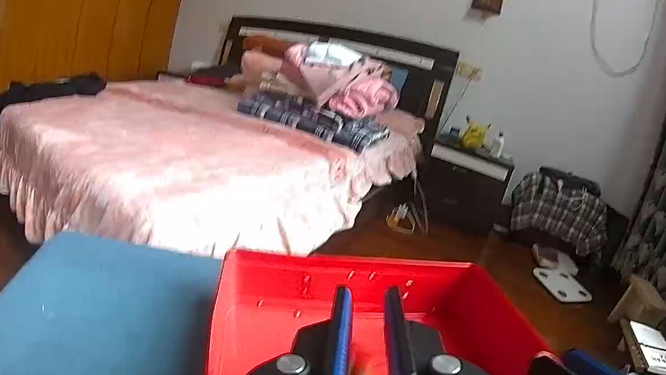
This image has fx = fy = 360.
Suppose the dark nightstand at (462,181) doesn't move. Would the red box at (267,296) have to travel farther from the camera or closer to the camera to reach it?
farther
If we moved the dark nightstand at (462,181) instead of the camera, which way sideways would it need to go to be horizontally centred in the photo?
left
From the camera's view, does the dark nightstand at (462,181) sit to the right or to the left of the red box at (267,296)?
right
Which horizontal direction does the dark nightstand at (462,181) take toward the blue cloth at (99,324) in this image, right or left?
left
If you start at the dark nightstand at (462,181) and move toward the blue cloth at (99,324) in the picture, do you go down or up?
down
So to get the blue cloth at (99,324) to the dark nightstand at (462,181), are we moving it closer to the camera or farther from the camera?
farther
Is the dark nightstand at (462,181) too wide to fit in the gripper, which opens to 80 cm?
no
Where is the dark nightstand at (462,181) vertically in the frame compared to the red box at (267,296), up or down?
up
